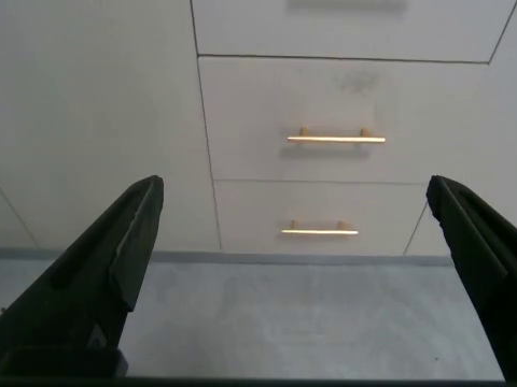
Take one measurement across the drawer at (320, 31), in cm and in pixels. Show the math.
True size ~ 40.9 cm
Edge pixels: (196, 31), (502, 31)
Apparent size = 502 - 196 = 306 px
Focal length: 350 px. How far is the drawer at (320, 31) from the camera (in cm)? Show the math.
Depth = focal length * true size / apparent size = 350 * 40.9 / 306 = 46.8 cm
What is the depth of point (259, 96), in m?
0.533
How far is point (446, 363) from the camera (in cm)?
66.7
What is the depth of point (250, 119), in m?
0.563
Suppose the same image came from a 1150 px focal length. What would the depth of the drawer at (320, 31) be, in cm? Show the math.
Depth = focal length * true size / apparent size = 1150 * 40.9 / 306 = 153.7 cm
